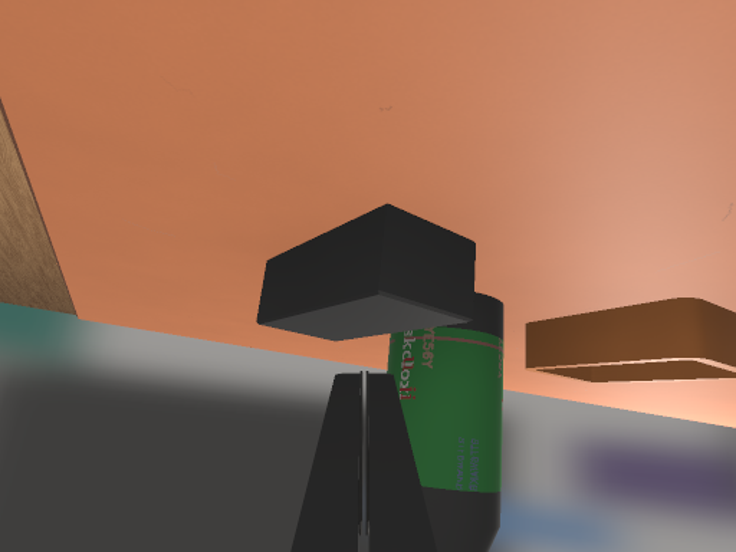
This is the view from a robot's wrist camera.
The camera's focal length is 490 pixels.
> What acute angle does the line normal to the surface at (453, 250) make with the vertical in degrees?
90°.
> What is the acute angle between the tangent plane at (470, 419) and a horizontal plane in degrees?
90°.
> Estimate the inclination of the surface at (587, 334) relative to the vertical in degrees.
0°.
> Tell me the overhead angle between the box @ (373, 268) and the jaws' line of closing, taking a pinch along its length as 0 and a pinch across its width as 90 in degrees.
53°.
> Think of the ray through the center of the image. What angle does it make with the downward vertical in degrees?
73°.
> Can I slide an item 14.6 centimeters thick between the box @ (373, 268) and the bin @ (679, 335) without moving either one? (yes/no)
No.
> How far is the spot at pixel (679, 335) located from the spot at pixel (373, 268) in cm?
11.7 centimeters.
